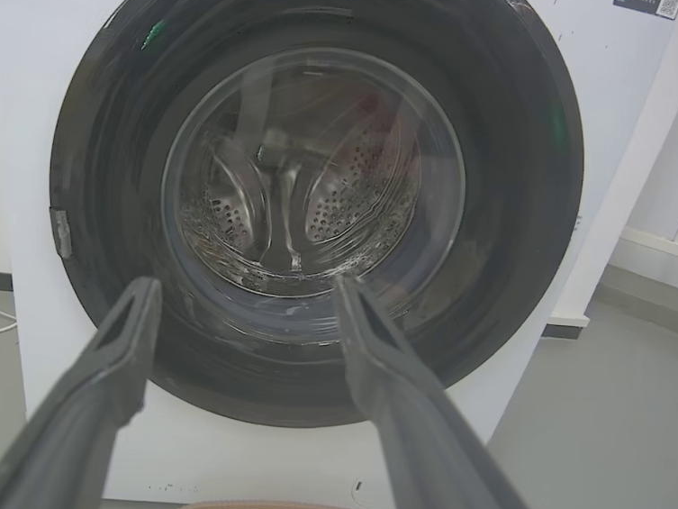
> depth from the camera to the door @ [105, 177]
Looks like 36.9 centimeters.
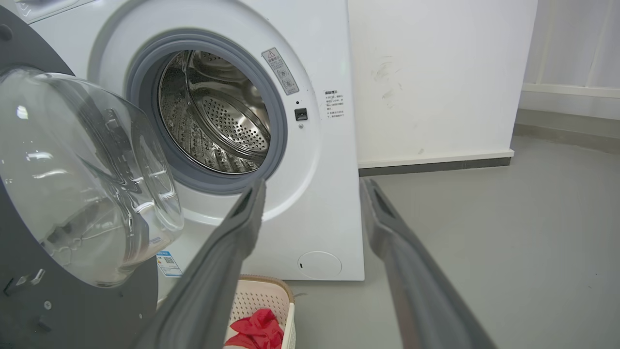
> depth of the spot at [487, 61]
Looks like 86.6 centimeters.
